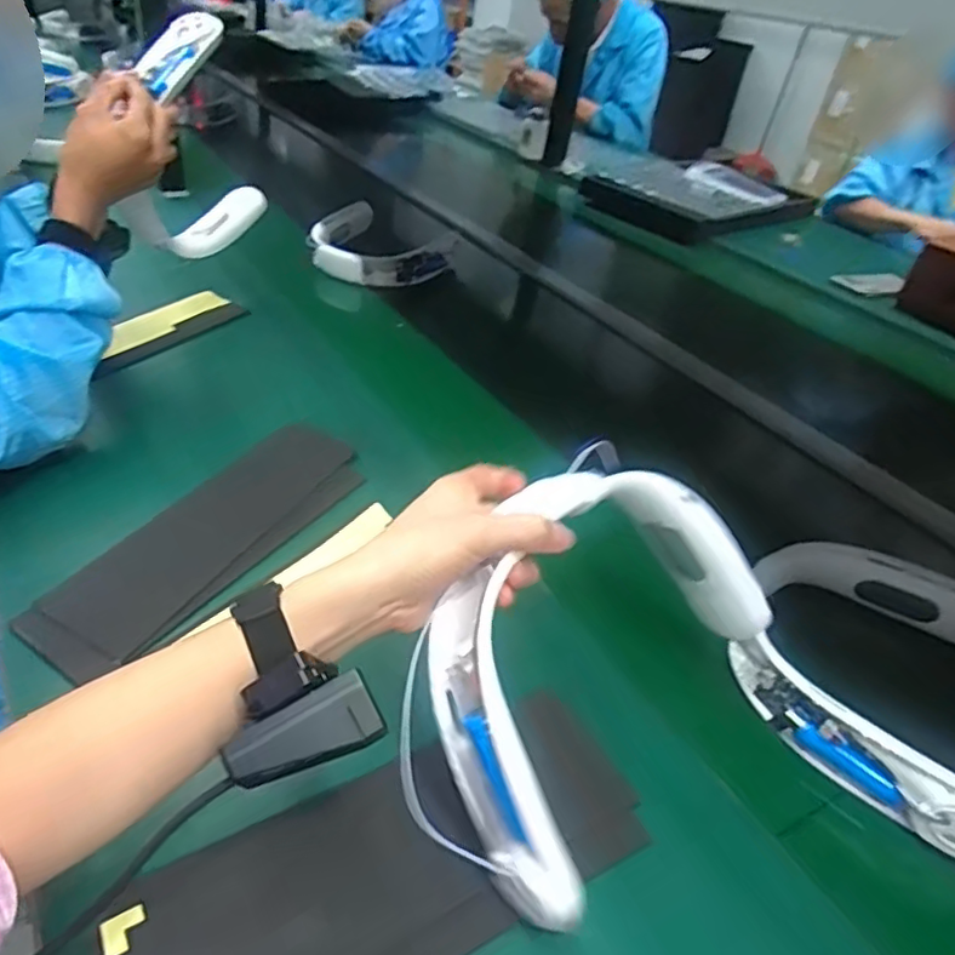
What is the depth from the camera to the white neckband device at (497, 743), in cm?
37.3
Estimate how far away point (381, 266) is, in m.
0.959
